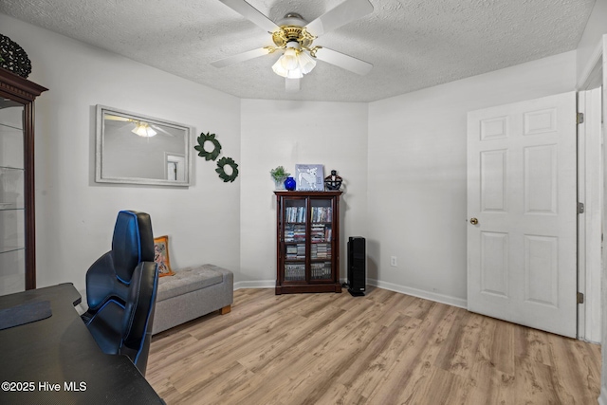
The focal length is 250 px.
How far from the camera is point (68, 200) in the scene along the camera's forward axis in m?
2.06

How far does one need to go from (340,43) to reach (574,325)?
9.97ft

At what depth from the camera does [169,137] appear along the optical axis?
2.65 metres

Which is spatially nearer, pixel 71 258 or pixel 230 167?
pixel 71 258

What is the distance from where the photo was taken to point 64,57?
6.66 feet

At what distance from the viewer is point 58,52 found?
2.00m

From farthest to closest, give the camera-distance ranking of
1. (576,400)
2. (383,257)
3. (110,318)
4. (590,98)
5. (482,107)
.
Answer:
(383,257)
(482,107)
(590,98)
(576,400)
(110,318)

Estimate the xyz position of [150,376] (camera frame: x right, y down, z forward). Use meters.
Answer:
(-1.00, 1.14, 1.67)

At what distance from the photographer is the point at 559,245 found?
85.2 inches

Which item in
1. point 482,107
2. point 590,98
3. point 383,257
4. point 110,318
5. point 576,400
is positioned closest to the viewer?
point 110,318

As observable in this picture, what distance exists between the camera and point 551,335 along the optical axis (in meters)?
2.17

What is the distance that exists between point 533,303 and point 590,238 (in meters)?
0.70

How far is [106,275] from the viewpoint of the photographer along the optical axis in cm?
112

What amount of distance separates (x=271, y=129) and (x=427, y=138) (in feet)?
6.36

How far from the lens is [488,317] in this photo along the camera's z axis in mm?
2498

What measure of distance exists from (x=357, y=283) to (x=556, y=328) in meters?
1.76

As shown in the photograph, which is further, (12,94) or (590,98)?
(590,98)

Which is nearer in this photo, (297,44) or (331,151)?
(297,44)

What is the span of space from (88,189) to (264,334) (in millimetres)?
1944

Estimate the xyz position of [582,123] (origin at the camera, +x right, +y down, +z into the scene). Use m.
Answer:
(2.29, -0.64, 2.08)

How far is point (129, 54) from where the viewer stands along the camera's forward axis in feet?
7.62

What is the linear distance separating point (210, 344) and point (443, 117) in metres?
3.28

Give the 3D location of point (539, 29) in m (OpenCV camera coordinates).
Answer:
(1.80, -1.32, 1.95)
